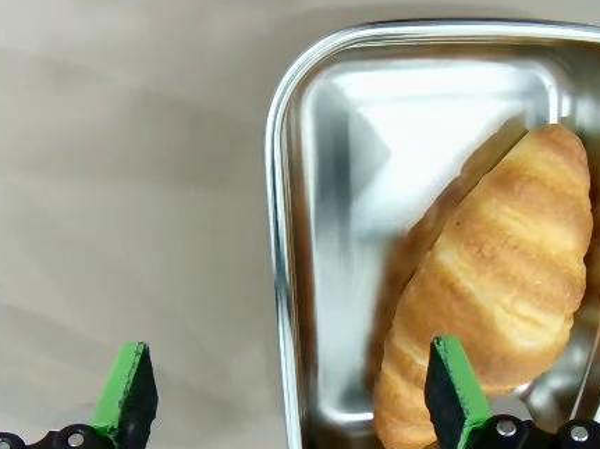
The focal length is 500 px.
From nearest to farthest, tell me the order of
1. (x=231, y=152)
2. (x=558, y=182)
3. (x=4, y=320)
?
(x=558, y=182)
(x=231, y=152)
(x=4, y=320)

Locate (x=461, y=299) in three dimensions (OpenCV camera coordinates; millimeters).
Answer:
(54, 25, 161)

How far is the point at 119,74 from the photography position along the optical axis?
16.6 centimetres

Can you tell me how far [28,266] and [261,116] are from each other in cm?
11.7

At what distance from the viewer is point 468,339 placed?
16.1 cm

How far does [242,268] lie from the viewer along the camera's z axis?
19.6 cm

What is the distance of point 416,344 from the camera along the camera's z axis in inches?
6.89

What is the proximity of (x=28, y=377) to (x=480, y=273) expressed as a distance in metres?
0.208

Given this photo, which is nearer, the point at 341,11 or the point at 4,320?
the point at 341,11

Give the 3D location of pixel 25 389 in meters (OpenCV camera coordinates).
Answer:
(-0.136, 0.084, 0.217)

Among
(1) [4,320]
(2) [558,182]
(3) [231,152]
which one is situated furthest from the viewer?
(1) [4,320]

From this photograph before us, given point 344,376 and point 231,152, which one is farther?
point 344,376

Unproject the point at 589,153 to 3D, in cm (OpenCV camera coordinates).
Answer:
(10.9, -2.6, 16.7)

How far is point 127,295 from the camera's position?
19.8 cm

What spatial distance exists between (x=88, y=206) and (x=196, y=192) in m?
0.044

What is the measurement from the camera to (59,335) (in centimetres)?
20.5

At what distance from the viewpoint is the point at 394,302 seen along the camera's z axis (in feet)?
0.665

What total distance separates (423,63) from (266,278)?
0.101m

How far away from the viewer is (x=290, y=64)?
0.167 m

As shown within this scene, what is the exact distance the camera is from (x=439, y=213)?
18.9 cm

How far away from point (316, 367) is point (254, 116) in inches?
4.33

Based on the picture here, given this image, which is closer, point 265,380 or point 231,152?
point 231,152

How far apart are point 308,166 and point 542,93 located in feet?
0.309
